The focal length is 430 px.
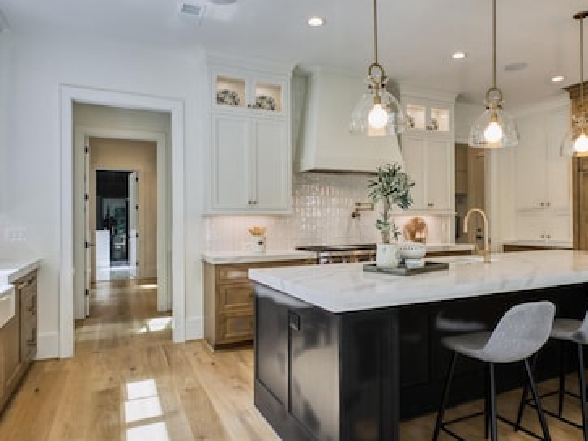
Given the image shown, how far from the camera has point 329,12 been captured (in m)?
3.54

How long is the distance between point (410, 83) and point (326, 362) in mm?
4354

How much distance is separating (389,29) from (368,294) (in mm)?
2904

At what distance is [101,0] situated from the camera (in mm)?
3501

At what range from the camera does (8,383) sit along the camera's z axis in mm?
3089

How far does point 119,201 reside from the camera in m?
12.8

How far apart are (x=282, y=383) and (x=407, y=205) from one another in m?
1.20

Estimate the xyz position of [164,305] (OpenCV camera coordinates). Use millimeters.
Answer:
(-1717, 1157, 6086)

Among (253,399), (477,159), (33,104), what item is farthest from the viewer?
(477,159)

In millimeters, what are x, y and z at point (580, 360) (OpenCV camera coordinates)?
(1491, 726, 2092)

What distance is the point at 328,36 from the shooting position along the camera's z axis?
13.2ft

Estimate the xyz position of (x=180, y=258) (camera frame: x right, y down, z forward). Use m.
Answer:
(-1.14, 0.39, 4.60)

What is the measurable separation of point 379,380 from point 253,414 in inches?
47.6

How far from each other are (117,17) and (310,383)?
338cm

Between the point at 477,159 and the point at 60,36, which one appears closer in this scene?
the point at 60,36

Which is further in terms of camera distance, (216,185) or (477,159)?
(477,159)

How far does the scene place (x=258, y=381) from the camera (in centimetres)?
279

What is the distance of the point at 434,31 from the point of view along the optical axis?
3.81m

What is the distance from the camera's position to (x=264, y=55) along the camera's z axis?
4528 millimetres

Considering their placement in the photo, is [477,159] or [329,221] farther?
[477,159]

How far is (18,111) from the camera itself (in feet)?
13.5

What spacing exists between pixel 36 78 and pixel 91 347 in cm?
257

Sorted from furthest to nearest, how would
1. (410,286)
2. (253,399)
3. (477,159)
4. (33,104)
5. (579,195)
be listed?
(477,159) > (579,195) > (33,104) > (253,399) > (410,286)
